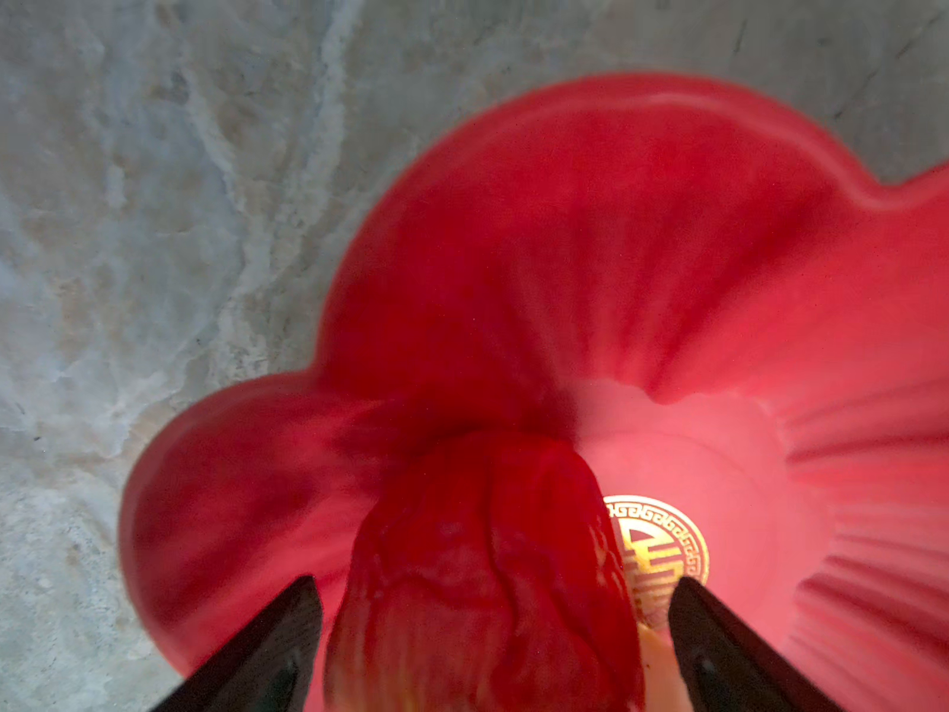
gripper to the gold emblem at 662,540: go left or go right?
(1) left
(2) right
2
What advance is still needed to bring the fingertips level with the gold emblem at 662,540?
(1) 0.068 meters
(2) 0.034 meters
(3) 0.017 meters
2
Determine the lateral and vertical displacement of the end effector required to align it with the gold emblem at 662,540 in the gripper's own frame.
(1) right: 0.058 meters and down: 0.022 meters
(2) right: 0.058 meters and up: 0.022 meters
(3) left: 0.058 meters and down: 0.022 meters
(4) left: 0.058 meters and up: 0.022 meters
1
